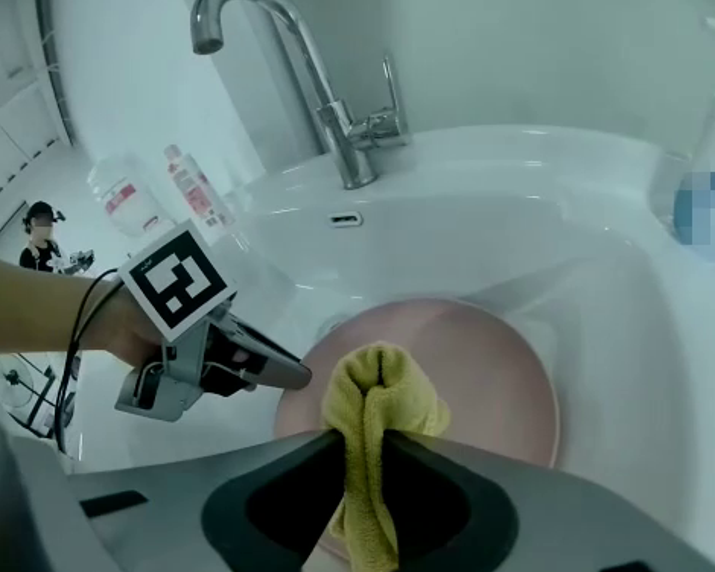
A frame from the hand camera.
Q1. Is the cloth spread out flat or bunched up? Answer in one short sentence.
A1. The cloth is bunched up and pinched between the gripper's jaws.

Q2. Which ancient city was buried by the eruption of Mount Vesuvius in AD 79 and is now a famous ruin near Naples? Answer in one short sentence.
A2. The city was Pompeii.

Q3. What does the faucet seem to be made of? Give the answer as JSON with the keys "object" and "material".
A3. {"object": "faucet", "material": "shiny metal"}

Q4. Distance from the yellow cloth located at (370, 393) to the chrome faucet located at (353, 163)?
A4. 10.6 in

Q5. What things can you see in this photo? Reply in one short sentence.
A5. There is a sink with a faucet, a pink plate, a cloth, some bottles, a hand-held gripper with a square marker, and a person in the background.

